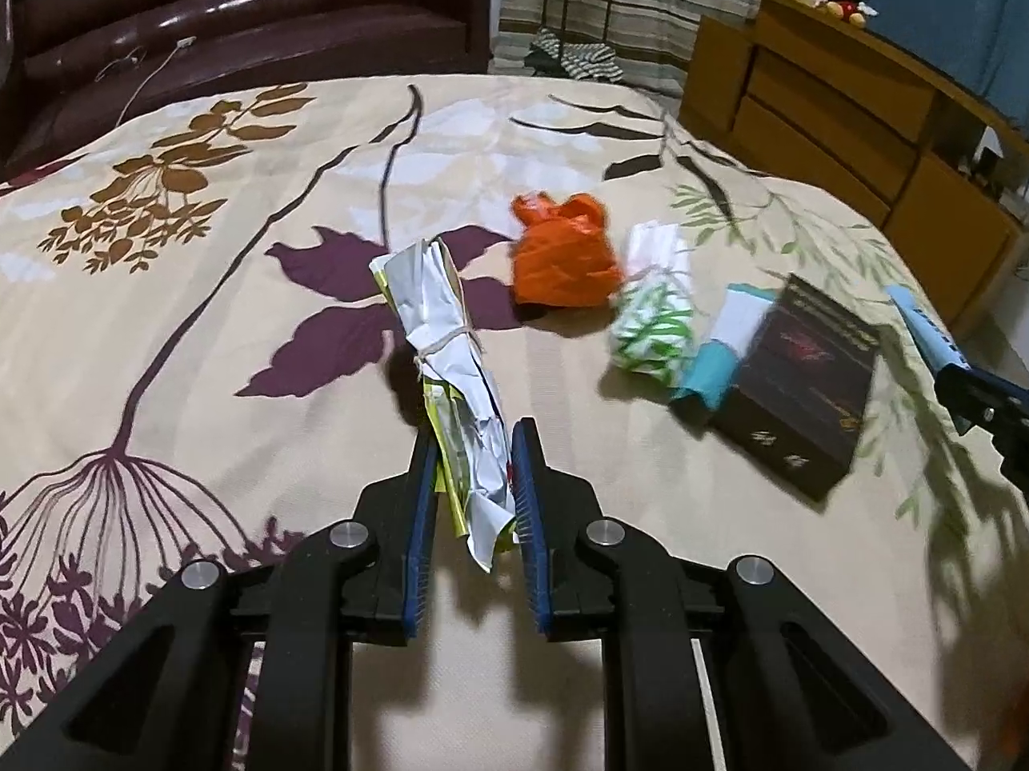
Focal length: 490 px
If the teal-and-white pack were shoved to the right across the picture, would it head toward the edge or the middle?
the edge
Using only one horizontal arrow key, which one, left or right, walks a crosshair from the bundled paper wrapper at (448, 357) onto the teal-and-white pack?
right
